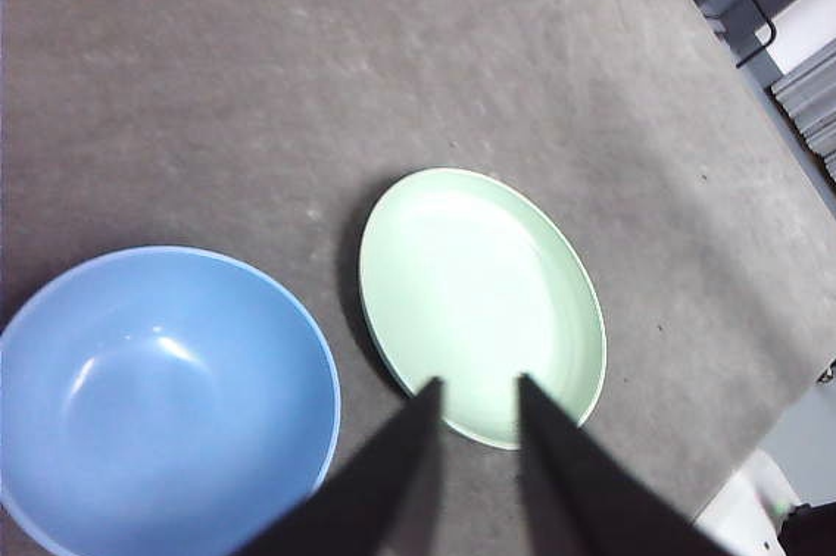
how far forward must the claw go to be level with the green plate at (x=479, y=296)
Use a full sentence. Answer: The gripper's remaining advance to be level with the green plate at (x=479, y=296) is 31.2 centimeters.
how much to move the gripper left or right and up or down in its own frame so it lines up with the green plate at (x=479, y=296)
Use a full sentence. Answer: The sideways and vertical offset from the gripper's axis to the green plate at (x=479, y=296) is 0.4 centimeters left and 13.0 centimeters down.
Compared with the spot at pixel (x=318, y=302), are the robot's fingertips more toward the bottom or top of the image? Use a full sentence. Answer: The robot's fingertips are nearer the bottom of the image than the spot at pixel (x=318, y=302).
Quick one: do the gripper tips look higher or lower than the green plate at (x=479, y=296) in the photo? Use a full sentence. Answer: In the photo, the gripper tips appear lower than the green plate at (x=479, y=296).
